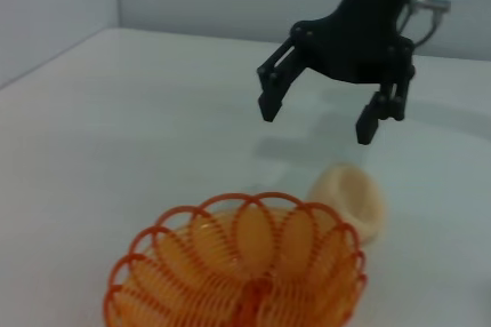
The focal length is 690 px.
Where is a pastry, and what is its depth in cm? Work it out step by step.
Location: (352, 202)
Endpoints: (322, 174), (383, 224)
Span in the image = sqrt((383 - 322)^2 + (224 - 174)^2) = 79 px
Actual span: about 5.7 cm
Depth = focal length * actual span / span in the image = 690 * 5.7 / 79 = 49.8 cm
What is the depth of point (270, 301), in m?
0.416
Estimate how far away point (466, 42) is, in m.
0.931
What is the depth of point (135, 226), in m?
0.510
